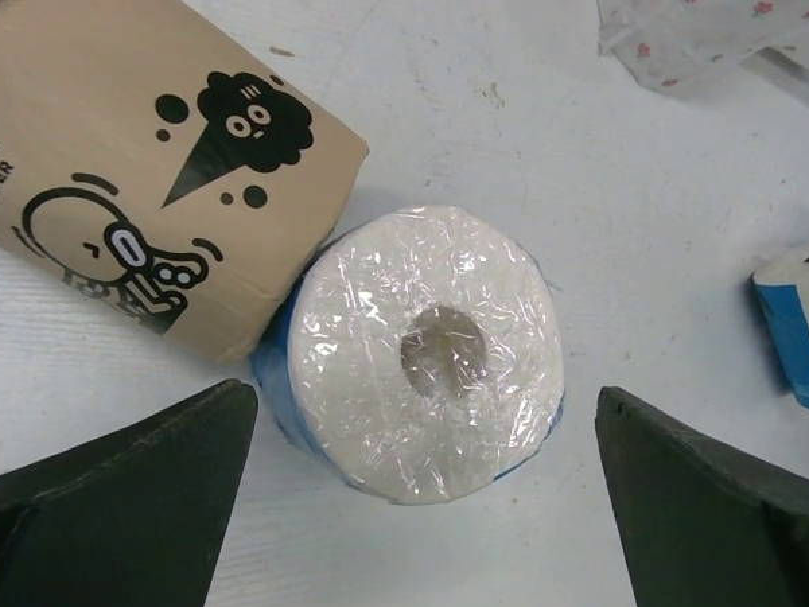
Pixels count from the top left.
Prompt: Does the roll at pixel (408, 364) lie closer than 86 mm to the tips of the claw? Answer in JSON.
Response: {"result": true}

